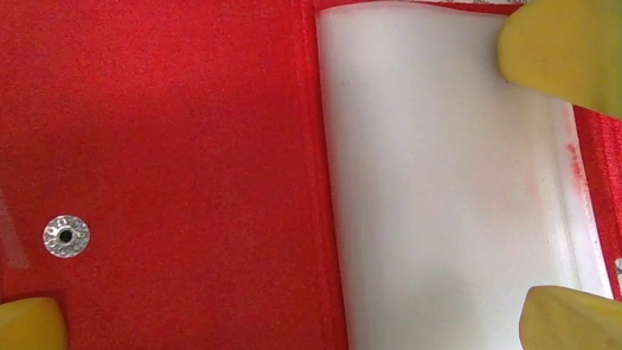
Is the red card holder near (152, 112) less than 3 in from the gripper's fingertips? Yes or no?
yes
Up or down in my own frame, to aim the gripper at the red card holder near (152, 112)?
up
